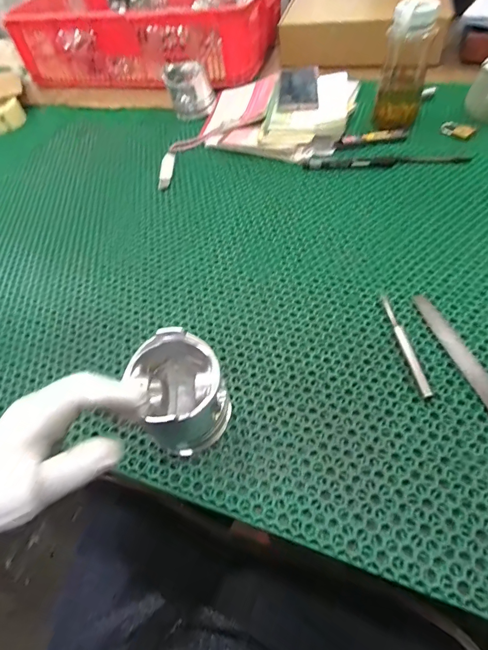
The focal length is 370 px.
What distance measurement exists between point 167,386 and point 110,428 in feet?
0.25

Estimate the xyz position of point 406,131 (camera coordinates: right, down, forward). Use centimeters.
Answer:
(28.5, -33.9, 65.4)

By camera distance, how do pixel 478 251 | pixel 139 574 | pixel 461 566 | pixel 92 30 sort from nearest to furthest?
pixel 461 566 → pixel 139 574 → pixel 478 251 → pixel 92 30

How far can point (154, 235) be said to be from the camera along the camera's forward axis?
56.9 centimetres

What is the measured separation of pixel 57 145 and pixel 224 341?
67.2 cm

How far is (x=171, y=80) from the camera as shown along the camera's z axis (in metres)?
0.76

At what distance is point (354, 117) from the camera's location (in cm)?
72.9

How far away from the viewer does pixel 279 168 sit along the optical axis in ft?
2.13

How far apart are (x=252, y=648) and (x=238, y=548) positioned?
0.13m

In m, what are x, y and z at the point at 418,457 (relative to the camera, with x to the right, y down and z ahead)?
(0.160, 0.121, 0.343)

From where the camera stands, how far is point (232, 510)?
1.100ft

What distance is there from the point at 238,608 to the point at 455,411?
334 mm

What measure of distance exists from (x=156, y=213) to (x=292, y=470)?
0.45 meters

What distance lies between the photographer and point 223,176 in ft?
2.14

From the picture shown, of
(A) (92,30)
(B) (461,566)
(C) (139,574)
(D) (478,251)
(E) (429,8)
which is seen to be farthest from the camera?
(A) (92,30)

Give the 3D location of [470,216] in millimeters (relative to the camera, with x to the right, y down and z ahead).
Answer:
(320, -154, 527)

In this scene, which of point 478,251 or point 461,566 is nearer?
point 461,566

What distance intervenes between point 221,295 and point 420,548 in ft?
1.10

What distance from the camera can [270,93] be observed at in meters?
0.72

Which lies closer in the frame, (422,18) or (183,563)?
(183,563)

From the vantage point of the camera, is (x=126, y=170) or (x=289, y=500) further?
(x=126, y=170)

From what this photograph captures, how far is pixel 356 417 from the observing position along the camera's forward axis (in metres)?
0.37

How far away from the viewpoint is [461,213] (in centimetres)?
53.2
